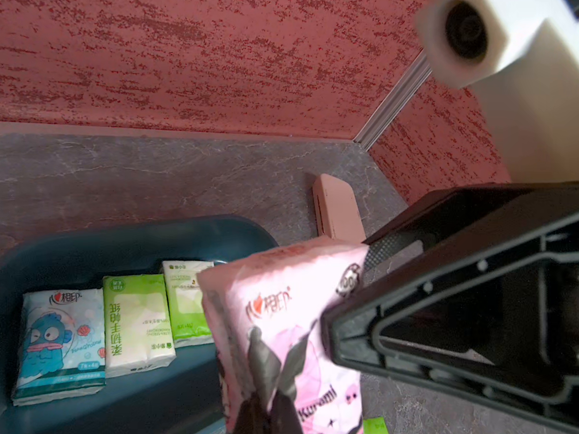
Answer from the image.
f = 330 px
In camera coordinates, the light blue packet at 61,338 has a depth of two hundred twenty millimetres.
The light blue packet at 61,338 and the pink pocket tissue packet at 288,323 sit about two hundred fifteen millimetres from each other.
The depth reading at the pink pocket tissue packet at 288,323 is eighty-nine millimetres.
